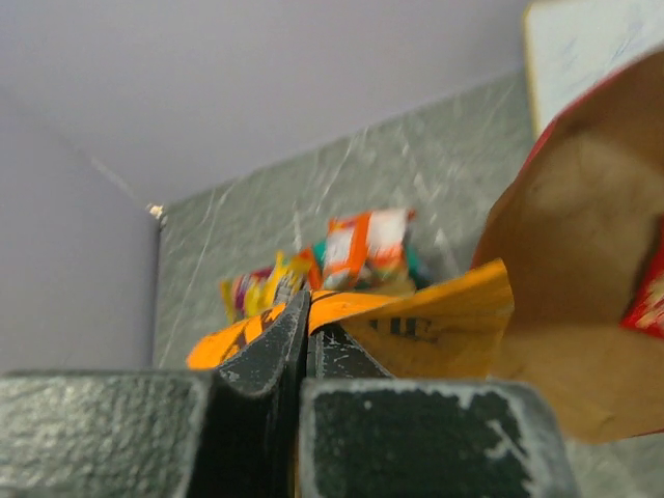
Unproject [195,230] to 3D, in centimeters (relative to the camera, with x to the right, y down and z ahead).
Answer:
(-26.5, -4.1, 79.5)

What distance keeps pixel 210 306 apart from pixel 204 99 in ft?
1.16

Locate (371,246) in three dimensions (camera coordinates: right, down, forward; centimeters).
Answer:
(5.6, -0.7, 55.8)

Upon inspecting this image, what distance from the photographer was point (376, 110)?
0.76 metres

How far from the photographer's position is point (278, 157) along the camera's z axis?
816 mm

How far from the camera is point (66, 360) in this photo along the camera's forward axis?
0.55 metres

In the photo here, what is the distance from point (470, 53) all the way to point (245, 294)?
55.9 centimetres

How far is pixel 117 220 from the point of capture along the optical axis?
75.2 cm

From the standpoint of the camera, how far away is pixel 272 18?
0.60 m

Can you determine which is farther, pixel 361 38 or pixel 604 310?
pixel 361 38

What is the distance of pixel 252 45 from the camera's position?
2.050ft

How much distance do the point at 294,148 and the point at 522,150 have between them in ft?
1.36

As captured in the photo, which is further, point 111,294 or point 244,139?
point 244,139

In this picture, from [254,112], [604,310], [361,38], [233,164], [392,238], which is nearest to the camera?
[604,310]

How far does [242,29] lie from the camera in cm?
60.2

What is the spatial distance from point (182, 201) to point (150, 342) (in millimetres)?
297

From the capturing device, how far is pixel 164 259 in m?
0.78
